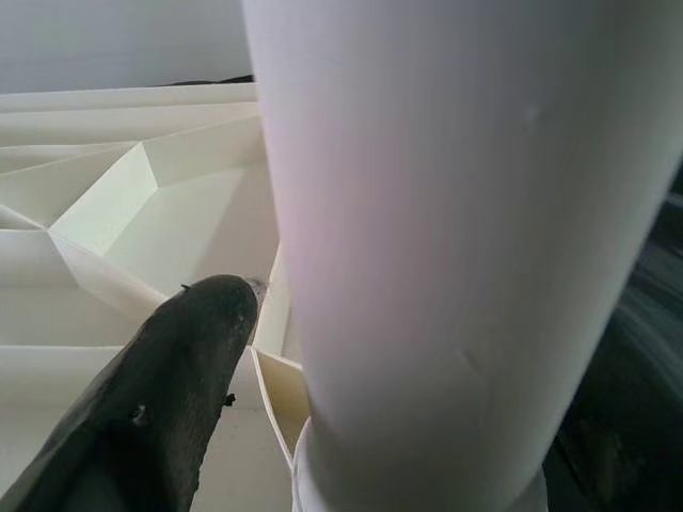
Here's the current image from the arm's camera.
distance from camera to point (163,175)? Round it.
It's 0.27 m away.

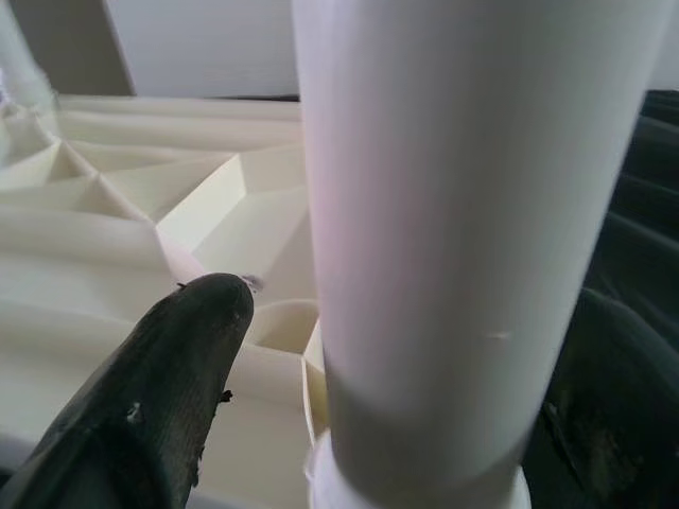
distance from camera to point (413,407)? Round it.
It's 0.06 m away.

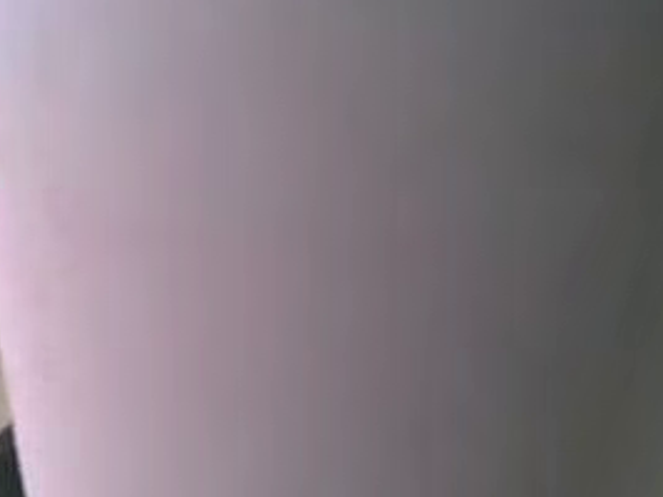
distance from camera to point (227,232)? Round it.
It's 0.05 m away.

